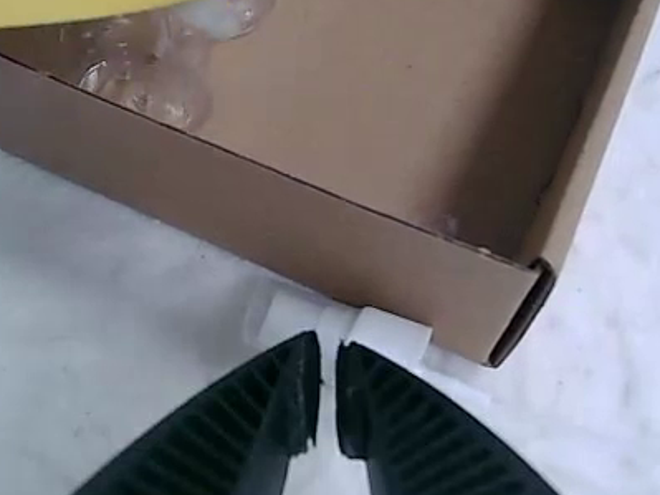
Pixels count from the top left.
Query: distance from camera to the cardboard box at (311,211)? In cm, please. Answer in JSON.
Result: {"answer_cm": 18.0}
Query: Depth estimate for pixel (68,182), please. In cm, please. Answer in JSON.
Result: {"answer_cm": 24.1}
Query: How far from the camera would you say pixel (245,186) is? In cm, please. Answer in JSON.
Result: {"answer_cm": 18.6}
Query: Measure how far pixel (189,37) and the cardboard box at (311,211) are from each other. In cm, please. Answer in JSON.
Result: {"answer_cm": 10.9}
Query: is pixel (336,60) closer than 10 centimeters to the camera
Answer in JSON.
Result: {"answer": false}
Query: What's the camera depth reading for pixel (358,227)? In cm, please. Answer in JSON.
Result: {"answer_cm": 17.7}
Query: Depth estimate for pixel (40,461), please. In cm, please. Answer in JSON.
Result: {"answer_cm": 19.7}
